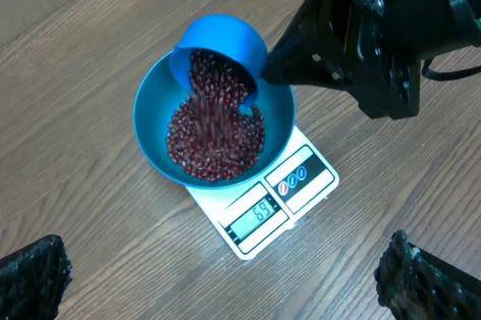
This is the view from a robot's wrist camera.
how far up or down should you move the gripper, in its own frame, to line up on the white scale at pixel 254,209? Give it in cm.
17.3 cm down.
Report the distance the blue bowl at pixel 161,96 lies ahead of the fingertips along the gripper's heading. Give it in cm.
29.2 cm.
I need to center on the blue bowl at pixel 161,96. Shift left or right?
Left.
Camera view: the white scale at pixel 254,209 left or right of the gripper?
Right.
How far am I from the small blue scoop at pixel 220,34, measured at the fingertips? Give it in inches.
8.1 in.
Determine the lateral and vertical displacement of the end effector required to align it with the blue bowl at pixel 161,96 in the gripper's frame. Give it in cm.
7.9 cm left and 5.3 cm down.
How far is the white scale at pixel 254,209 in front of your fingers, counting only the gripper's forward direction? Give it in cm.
24.0 cm.
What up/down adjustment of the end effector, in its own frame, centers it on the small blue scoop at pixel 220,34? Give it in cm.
3.0 cm up.
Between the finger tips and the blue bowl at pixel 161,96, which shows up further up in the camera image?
The blue bowl at pixel 161,96.
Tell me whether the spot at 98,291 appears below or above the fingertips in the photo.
Below.
